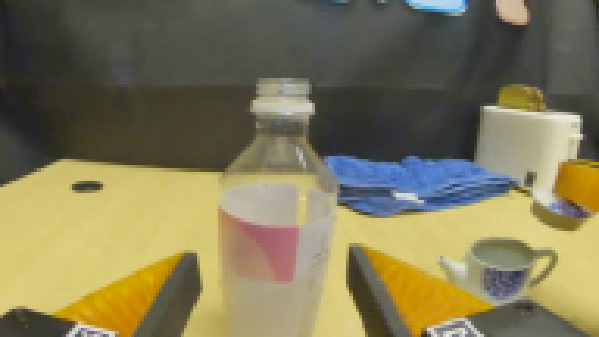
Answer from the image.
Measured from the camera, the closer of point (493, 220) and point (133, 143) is point (493, 220).
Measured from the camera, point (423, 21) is 21.3 in away.
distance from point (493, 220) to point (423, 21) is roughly 17.1 in
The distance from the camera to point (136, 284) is 4.4 in.
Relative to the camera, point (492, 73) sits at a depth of 23.6 in.
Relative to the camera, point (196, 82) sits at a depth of 20.5 in.
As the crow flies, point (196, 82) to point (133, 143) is 7.2 in.
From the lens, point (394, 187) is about 19.1 in away.
